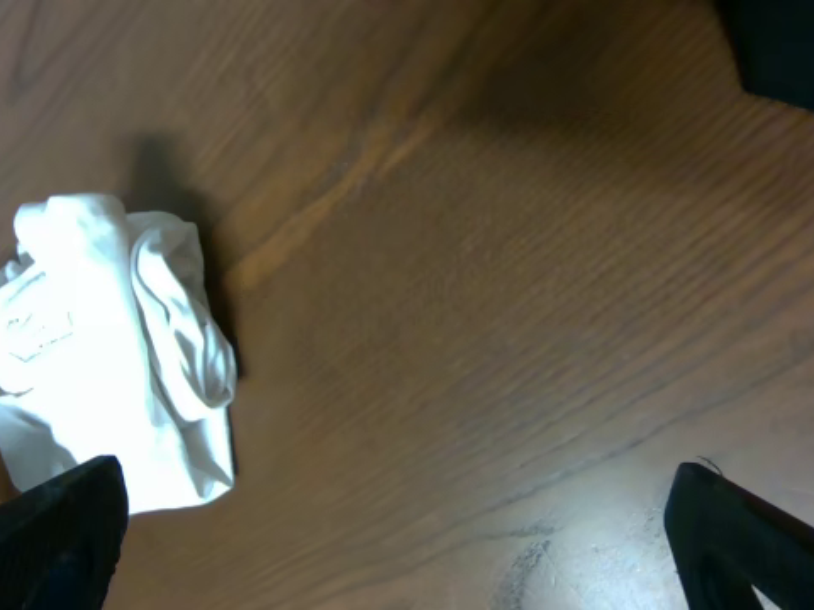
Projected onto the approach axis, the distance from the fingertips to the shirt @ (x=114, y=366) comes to 160 mm.
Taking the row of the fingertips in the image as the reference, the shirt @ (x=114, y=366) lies above it.
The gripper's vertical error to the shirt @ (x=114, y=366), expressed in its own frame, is 70 mm down.
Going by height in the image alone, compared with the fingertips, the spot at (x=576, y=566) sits lower.
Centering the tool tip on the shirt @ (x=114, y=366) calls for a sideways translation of 140 mm left.
